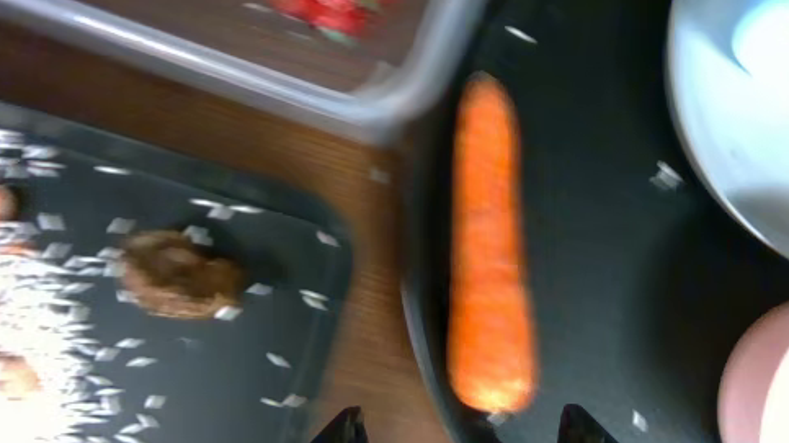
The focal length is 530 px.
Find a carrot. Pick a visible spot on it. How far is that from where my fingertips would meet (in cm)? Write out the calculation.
Where the fingertips would meet: pixel (461, 434), depth ≈ 9.5 cm
Carrot: pixel (492, 353), depth ≈ 19.5 cm
Ahead = object depth − fingertip depth = 19.5 − 9.5 = 10.0 cm
Right of the fingertips ≈ 1.0 cm
Down from the fingertips ≈ 0.5 cm
Straight-line distance = √(ahead² + right² + down²) = √(10.0² + 1.0² + 0.5²) = 10.1 cm
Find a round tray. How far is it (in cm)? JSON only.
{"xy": [655, 280], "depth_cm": 23.4}
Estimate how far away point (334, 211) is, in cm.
21.9
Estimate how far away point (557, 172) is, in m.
0.229
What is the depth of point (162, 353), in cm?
20.8
